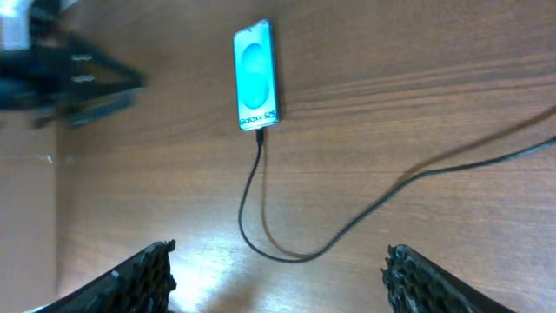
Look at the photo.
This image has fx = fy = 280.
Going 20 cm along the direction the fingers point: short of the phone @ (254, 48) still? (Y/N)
Y.
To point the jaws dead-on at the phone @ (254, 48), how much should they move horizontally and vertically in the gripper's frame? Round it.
The gripper should go 3 cm left and 4 cm up.
